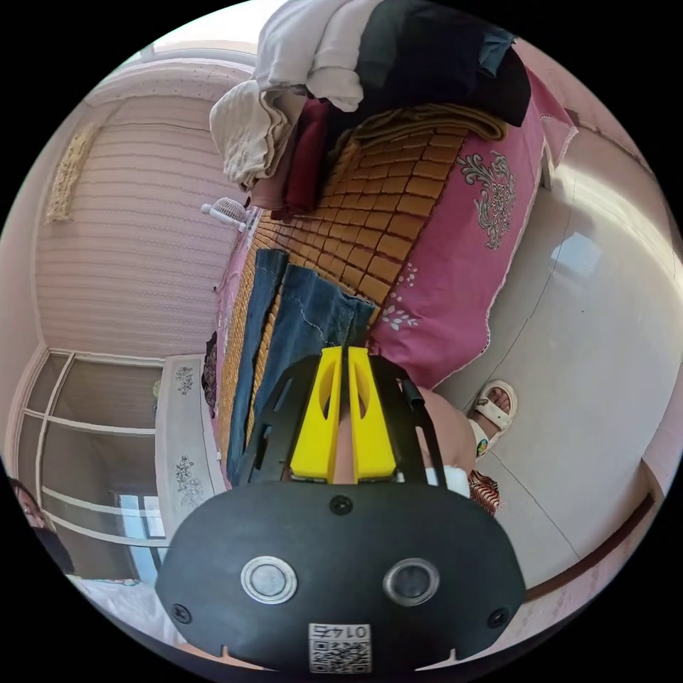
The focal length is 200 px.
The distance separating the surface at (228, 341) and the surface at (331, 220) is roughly 0.79 meters.
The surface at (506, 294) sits 0.43 meters from the camera.
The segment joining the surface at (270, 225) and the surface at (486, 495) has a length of 0.93 meters.
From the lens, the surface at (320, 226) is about 0.27 meters away.
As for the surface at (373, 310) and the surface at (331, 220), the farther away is the surface at (331, 220).
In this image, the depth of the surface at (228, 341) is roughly 0.83 meters.
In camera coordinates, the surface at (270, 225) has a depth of 0.50 meters.
